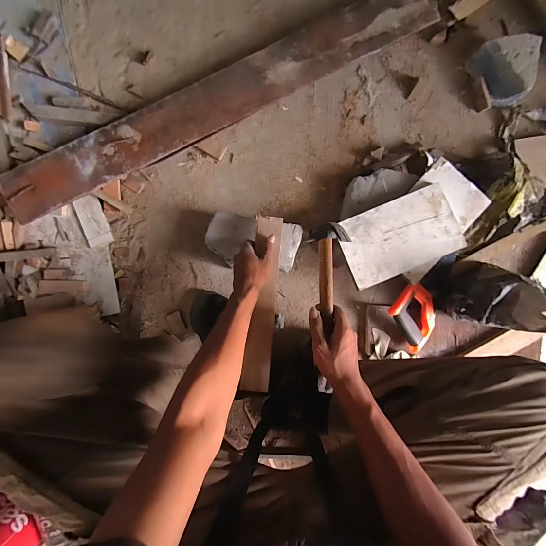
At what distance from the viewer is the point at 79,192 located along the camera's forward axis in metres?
0.608

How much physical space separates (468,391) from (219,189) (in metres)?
0.622

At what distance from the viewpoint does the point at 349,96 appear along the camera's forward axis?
71.7cm

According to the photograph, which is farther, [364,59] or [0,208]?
[364,59]

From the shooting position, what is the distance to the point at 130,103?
665 millimetres

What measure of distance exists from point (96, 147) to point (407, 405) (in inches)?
31.11

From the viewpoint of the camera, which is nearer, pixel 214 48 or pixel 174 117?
pixel 174 117

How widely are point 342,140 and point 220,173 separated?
12.11 inches

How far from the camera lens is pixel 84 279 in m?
0.656

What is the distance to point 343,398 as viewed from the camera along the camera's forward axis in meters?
0.429

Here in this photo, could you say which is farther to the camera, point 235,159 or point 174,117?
point 235,159

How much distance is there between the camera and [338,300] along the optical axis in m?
0.704

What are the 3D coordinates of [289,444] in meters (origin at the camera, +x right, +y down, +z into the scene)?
(0.037, 0.412, 0.694)

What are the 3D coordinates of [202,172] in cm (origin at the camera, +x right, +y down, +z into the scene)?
(-17.2, -24.2, 68.5)

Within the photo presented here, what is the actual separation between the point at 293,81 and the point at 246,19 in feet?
0.662

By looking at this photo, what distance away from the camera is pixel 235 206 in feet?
2.265

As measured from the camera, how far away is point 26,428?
1.061 feet

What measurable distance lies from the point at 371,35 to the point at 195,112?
44.2 cm

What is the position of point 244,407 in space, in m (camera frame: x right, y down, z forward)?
(-0.072, 0.323, 0.685)

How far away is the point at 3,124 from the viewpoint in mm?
641

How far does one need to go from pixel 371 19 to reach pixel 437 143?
1.058 feet
